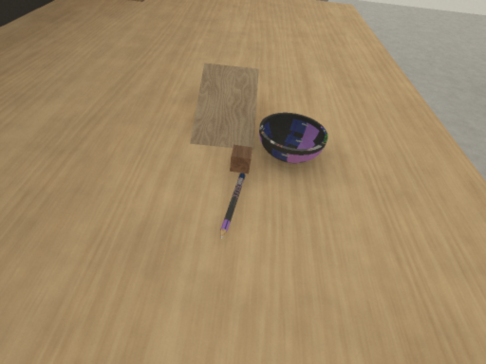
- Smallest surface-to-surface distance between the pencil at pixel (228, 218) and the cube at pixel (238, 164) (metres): 0.008 meters
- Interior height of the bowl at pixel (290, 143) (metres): 0.036 meters
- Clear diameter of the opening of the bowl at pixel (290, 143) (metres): 0.093 meters
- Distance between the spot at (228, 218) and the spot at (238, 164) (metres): 0.096 meters
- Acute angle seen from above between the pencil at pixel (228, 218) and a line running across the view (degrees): 78°
